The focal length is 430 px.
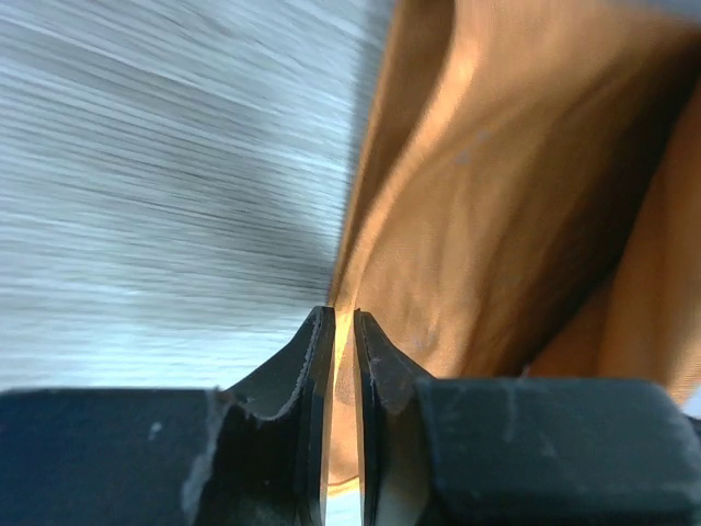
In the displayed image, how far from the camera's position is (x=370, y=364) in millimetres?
93

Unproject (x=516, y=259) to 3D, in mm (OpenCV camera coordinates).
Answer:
(71, -3, 184)

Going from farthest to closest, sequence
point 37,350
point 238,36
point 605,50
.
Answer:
1. point 605,50
2. point 37,350
3. point 238,36

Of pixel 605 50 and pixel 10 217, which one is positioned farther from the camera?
pixel 605 50

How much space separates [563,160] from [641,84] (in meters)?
0.037

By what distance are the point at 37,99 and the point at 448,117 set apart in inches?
4.16

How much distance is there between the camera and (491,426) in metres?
0.032

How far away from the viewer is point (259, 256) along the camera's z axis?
135 mm

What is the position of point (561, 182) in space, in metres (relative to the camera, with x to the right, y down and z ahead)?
(0.084, -0.033, 0.170)

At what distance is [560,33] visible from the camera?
134mm

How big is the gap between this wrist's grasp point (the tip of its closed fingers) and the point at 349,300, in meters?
0.009

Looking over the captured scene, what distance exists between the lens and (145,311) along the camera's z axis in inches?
5.11

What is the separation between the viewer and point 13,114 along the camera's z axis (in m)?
0.092

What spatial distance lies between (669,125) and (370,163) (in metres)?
0.132

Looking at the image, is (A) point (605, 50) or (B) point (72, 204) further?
(A) point (605, 50)

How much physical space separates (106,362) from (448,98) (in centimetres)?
13.3

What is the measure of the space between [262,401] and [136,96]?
77 millimetres

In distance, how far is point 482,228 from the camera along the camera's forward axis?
168 millimetres

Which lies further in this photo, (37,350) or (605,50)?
(605,50)

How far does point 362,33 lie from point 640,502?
0.114 metres

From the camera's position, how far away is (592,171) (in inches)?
6.79

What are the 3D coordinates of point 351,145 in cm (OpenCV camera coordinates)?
(0.0, -3.6, 12.7)

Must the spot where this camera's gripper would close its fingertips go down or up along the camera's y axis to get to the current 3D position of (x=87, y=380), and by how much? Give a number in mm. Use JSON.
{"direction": "down", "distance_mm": 18}

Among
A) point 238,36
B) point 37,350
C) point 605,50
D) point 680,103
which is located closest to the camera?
point 238,36

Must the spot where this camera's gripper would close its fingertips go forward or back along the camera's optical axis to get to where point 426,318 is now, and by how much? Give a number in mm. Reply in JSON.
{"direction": "forward", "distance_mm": 30}

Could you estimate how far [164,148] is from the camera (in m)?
0.108

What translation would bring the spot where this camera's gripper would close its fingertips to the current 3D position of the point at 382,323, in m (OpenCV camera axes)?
(0.016, 0.005, 0.021)
